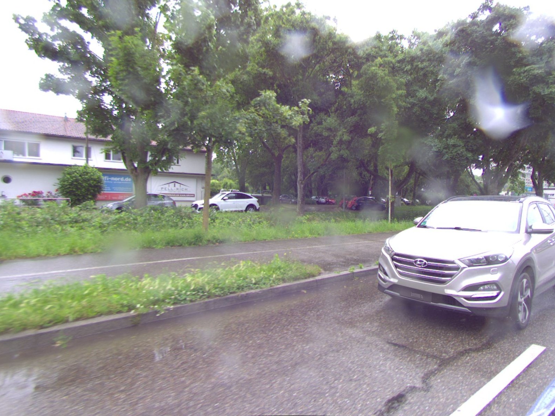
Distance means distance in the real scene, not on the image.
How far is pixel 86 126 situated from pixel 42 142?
20386mm

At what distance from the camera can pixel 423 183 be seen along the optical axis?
5684 cm

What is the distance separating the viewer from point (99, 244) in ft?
27.3

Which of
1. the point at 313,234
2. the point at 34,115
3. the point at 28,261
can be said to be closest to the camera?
the point at 28,261

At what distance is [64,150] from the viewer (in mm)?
33445

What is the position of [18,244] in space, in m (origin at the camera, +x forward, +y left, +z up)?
(7.71, 5.58, -0.76)

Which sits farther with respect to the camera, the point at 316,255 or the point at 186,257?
the point at 316,255

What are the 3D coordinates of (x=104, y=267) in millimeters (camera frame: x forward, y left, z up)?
(6619, 3231, -1072)

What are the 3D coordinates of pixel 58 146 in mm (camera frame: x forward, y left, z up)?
(33154, 20408, 5547)

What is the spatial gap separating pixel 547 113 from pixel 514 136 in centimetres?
515

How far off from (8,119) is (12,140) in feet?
12.1

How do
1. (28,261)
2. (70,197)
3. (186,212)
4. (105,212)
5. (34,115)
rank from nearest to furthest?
(28,261) < (105,212) < (186,212) < (70,197) < (34,115)

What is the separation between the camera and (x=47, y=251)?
7662 millimetres

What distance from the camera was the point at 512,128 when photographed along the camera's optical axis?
20.6 metres

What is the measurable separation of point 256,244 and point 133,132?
360 inches

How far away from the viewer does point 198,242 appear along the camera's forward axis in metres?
9.46

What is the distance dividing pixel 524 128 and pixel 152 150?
20342 millimetres

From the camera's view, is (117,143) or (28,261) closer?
(28,261)

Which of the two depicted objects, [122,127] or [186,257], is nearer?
[186,257]

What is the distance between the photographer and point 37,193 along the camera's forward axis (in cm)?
2408

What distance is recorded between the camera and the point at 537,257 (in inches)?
168

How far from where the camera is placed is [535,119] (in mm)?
17911

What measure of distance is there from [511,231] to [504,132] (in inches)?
822
